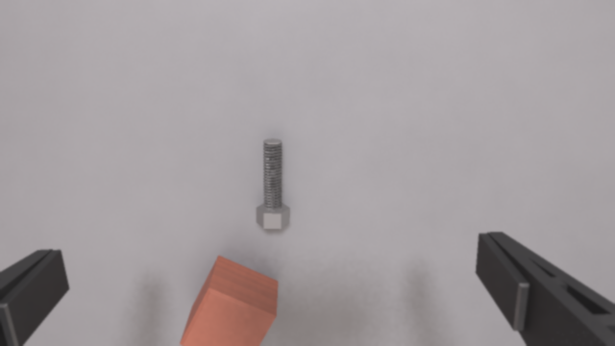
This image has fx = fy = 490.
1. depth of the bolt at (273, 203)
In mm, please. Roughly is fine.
202
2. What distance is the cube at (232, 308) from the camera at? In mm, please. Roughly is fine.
194
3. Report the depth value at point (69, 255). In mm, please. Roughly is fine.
217
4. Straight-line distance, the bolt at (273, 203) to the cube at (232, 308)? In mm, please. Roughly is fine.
45
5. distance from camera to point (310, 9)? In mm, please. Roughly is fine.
188
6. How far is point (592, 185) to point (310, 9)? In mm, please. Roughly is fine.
144
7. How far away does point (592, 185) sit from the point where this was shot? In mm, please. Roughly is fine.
215
